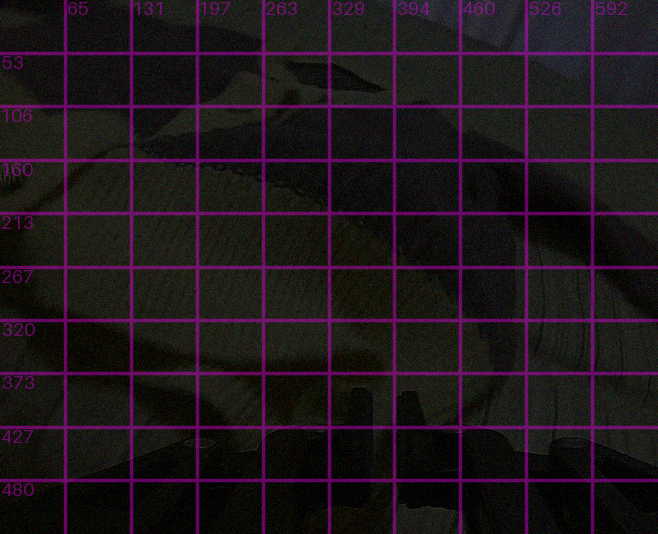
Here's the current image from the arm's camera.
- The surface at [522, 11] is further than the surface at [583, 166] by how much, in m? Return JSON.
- {"value_m": 1.001}
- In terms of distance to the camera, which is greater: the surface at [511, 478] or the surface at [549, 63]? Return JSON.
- {"value": "surface at [549, 63]"}
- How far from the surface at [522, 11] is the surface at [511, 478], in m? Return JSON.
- {"value_m": 1.990}
